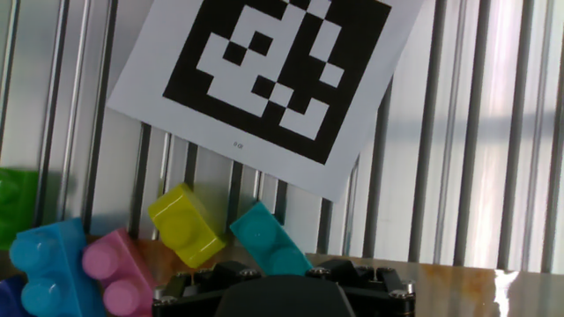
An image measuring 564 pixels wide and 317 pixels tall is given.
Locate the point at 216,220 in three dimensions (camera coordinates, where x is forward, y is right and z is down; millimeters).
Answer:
(338, -59, 48)

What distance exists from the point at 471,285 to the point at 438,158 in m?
0.115

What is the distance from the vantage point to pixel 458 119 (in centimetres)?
35.3

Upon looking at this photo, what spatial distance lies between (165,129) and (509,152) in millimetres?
302

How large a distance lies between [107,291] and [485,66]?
1.187ft

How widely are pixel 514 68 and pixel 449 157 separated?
99 mm

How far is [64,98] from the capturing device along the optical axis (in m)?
0.334

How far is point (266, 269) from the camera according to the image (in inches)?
11.75

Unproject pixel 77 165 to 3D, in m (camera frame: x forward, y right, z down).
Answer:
(0.334, -0.174, 0.001)

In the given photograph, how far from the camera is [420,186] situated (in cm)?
35.2

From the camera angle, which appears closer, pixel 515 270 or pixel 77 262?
pixel 77 262

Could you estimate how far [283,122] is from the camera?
1.122ft

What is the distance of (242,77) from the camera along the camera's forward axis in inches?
13.40

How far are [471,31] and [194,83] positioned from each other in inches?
9.79

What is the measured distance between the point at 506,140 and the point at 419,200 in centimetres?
9.5

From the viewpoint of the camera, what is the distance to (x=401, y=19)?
0.350 meters

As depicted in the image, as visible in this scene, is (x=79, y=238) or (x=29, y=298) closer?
(x=29, y=298)

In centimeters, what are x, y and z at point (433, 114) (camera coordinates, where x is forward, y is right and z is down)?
(35.2, 13.0, -4.4)

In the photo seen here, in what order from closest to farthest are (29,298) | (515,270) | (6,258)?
1. (29,298)
2. (6,258)
3. (515,270)

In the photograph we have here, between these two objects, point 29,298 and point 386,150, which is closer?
point 29,298

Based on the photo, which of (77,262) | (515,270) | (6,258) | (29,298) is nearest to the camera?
(29,298)

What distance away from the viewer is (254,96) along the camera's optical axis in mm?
341

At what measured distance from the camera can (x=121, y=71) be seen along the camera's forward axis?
1.102ft
